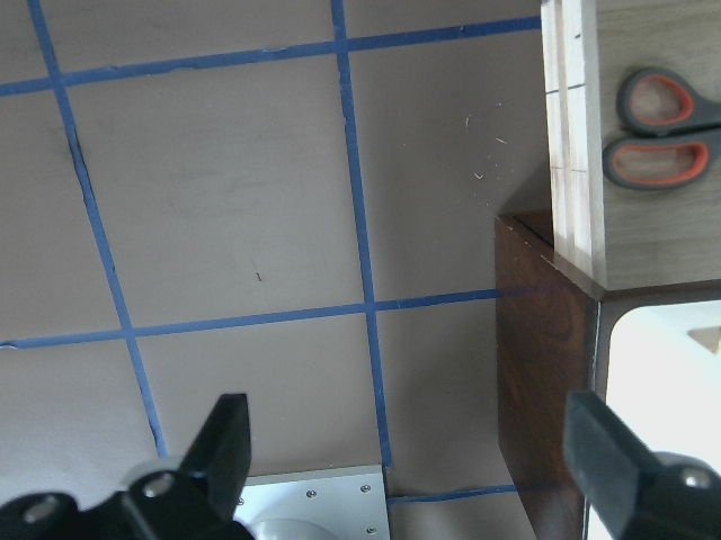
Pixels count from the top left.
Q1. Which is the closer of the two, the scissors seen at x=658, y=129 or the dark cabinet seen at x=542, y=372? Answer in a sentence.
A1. Of the scissors seen at x=658, y=129 and the dark cabinet seen at x=542, y=372, the lower depth value goes to the scissors.

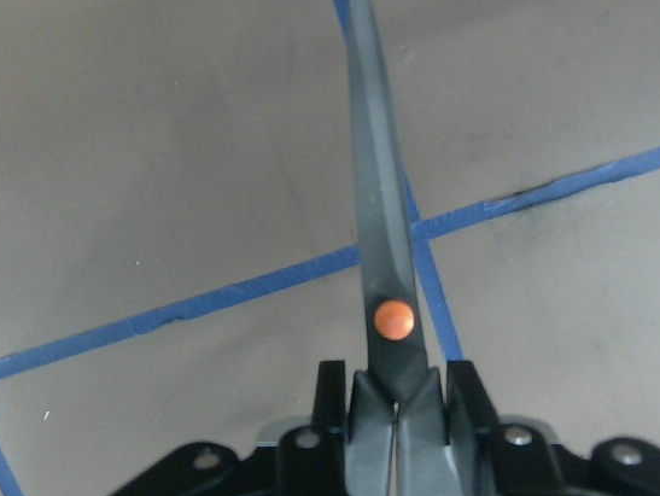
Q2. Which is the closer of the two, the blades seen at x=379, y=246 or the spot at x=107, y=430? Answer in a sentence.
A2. Of the blades seen at x=379, y=246 and the spot at x=107, y=430, the lower depth value goes to the blades seen at x=379, y=246.

